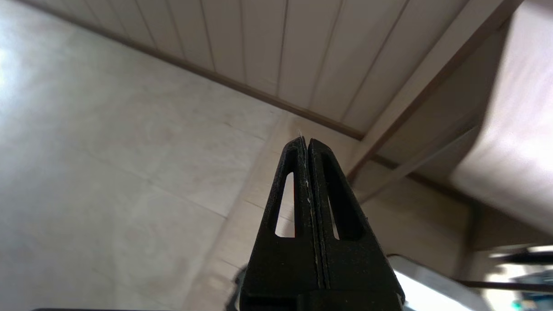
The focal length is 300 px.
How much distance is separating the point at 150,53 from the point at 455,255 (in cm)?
147.9

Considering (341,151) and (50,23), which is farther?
(50,23)

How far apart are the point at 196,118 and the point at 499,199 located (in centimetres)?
102.6

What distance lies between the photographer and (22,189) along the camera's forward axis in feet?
3.370

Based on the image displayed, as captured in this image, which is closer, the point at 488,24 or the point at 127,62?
the point at 488,24

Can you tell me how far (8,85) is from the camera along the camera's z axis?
1178 millimetres

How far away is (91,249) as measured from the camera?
959 mm

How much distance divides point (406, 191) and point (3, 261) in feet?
4.737

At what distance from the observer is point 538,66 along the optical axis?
0.300 metres

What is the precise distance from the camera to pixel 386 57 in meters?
0.748

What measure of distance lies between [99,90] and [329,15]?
0.959 meters

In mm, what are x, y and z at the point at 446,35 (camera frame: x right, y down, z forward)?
(333, -236, 573)

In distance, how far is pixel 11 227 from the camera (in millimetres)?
982

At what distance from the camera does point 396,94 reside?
0.848 metres

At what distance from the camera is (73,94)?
117.0cm

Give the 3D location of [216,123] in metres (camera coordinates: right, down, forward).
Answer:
(-0.231, -0.123, 1.148)

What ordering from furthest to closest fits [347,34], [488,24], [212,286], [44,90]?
[44,90] > [212,286] > [347,34] > [488,24]

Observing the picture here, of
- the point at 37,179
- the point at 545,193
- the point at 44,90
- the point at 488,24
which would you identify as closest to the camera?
the point at 545,193

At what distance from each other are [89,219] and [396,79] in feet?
3.480

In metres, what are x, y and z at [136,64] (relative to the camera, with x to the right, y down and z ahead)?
(-0.583, -0.380, 1.237)

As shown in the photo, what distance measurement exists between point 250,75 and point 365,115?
1.431 feet

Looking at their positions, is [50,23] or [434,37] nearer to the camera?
[434,37]

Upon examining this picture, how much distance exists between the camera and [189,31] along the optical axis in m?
1.011
